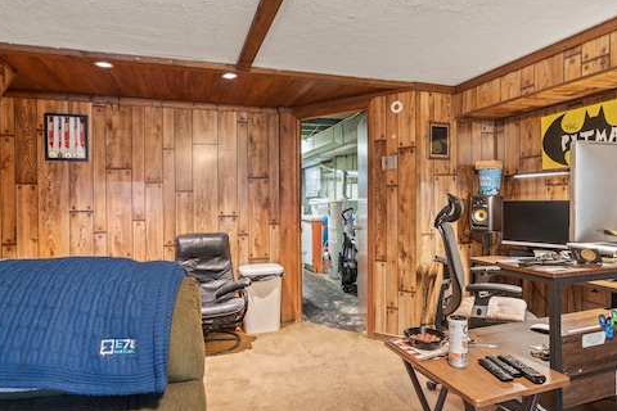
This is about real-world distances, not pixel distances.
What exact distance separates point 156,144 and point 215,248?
47.8 inches

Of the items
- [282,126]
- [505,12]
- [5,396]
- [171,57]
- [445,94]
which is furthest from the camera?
[282,126]

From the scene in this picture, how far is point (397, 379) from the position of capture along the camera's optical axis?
2977 millimetres

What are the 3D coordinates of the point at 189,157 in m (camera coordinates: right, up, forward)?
(-1.21, 0.49, 4.37)

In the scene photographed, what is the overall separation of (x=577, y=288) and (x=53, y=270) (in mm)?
3514

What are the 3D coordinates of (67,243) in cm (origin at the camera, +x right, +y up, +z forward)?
(-227, -36, 409)

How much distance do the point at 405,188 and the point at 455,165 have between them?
0.56m

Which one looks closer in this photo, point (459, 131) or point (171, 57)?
point (171, 57)

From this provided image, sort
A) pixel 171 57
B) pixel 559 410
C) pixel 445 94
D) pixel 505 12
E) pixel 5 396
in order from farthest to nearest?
pixel 445 94 > pixel 171 57 > pixel 505 12 > pixel 559 410 > pixel 5 396

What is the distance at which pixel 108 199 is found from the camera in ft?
13.7

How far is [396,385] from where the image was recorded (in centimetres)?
287

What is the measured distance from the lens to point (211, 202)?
14.5 feet

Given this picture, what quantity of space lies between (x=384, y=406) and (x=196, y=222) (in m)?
2.68

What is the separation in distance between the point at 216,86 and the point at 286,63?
83cm

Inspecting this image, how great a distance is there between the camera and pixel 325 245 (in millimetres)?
7930

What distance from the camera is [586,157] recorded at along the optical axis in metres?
1.53

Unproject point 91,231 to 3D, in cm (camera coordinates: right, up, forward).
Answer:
(-207, -26, 415)

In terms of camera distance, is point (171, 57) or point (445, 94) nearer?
point (171, 57)

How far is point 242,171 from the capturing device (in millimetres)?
4508

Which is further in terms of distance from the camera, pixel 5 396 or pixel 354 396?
pixel 354 396

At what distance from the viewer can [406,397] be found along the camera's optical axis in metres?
2.69

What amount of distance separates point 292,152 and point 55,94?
89.4 inches

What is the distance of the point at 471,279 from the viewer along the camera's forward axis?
401cm
